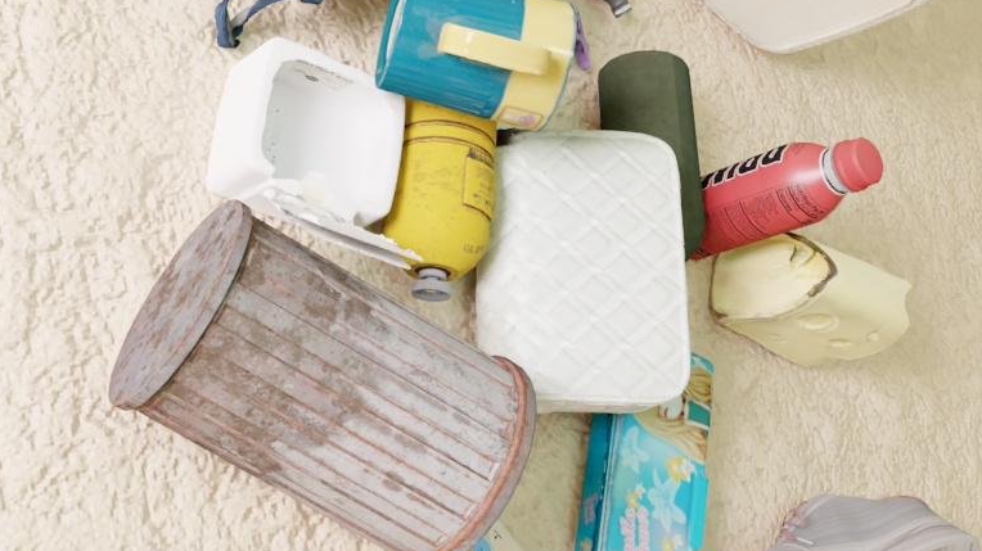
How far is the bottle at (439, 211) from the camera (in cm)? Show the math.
Opposite edges: (458, 111), (424, 301)
Physical span ≈ 12.6 cm
Apparent span = √((458 - 424)² + (301 - 111)²) = 193 px
Focal length ≈ 1180 px
Distance = focal length · physical span / apparent span = 1180 · 12.6 / 193 = 77.0 cm
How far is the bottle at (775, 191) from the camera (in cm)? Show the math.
Opposite edges: (704, 215), (881, 156)
Physical span ≈ 13.9 cm
Apparent span = √((881 - 704)² + (215 - 156)²) = 187 px
Distance = focal length · physical span / apparent span = 1180 · 13.9 / 187 = 87.7 cm
